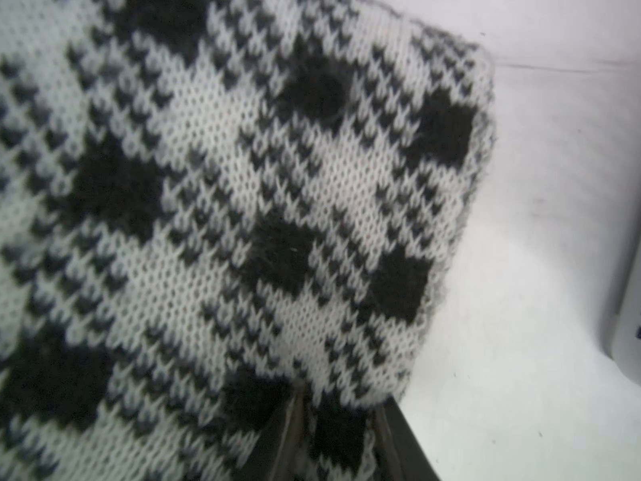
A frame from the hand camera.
What's the range from the camera to the surface at <560, 423>? Measure in inches. Leave out the unit.
5.5
What is the distance between the surface at <510, 216> and the surface at <210, 199>, measured point to point? Measure in inches. Leave out the unit.
5.4
Measure the straight-line distance from the surface at <212, 58> to the surface at <410, 230>. Measure in inches. Leave out the unit.
2.6
The surface at <510, 216> — depth? Measure in inches. Leave out the unit.
5.2
How far is the surface at <210, 199> from me, looking through this camera? Measure in inches. Leave out the unit.
2.7
What's the depth to the surface at <347, 408>? Measure in inches. Leave out the unit.
3.2
